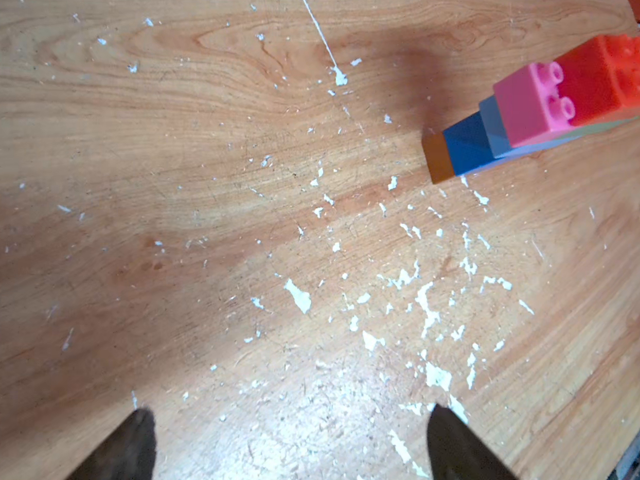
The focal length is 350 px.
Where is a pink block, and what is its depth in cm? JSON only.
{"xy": [536, 113], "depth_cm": 16.4}
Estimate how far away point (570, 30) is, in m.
0.398
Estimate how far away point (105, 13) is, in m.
0.177
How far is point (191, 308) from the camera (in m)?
0.170
